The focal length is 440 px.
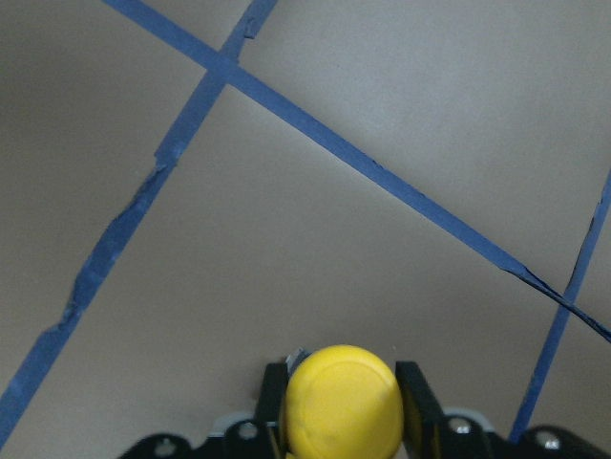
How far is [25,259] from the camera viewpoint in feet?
0.57

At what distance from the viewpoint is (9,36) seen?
176mm

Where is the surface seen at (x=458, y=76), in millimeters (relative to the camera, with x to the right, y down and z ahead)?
(84, -86, 248)

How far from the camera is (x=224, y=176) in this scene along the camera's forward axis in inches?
7.98

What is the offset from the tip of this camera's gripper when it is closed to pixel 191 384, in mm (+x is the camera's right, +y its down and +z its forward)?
(-63, 10, 35)

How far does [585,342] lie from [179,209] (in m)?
0.25

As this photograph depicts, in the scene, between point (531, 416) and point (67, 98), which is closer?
point (67, 98)

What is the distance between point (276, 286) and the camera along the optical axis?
8.23 inches

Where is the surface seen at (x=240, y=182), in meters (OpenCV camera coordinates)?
(-0.031, -0.022, 0.205)

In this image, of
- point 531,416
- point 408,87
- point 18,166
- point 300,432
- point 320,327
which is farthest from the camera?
point 531,416

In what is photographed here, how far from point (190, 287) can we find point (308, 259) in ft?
0.19

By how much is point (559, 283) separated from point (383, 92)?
0.16 m

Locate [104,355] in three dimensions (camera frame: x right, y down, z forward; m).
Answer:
(-0.084, 0.052, 0.184)

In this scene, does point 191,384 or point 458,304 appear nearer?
point 191,384

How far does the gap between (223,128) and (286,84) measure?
0.126 feet

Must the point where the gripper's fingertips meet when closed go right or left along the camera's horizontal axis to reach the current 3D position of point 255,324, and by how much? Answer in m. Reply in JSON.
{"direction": "left", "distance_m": 0.036}

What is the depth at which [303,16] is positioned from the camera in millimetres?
218

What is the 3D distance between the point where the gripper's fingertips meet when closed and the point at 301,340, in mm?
55

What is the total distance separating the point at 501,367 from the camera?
0.25 metres

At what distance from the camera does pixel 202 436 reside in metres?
0.20

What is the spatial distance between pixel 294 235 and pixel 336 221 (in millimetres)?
23

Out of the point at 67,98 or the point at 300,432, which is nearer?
the point at 300,432

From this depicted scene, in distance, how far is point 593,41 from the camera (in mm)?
284

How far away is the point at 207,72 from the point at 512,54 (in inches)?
7.06

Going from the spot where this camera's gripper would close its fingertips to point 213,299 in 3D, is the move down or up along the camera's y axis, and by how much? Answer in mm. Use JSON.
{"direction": "up", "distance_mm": 26}

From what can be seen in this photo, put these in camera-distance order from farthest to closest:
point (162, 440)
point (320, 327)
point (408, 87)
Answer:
point (408, 87) > point (320, 327) > point (162, 440)

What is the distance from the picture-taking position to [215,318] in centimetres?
19.9
